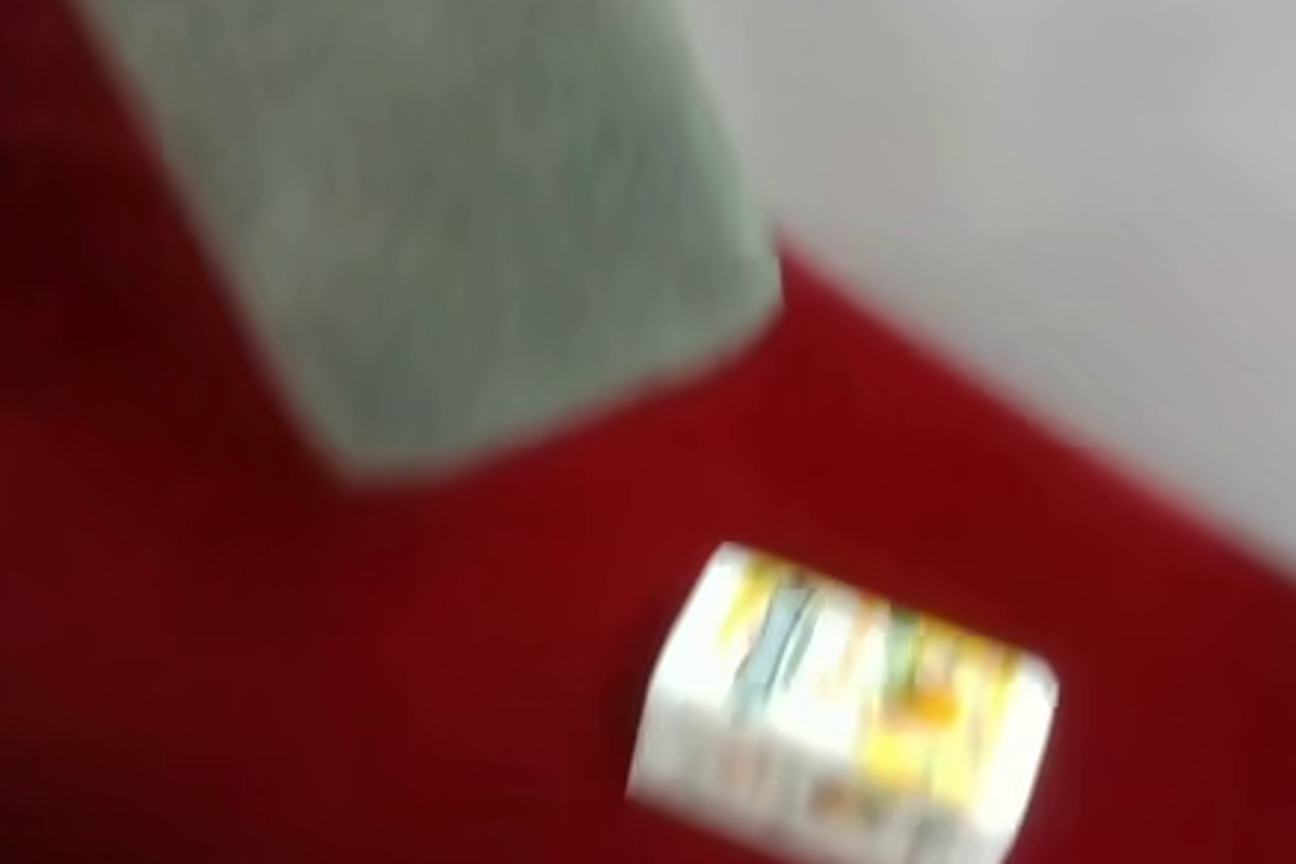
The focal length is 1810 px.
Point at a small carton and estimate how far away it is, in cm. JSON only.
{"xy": [859, 738], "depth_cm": 39.3}
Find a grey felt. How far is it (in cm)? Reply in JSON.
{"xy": [430, 119], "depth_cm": 23.8}
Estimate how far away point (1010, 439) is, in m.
0.515
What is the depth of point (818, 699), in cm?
39.8
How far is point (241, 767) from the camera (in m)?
0.388
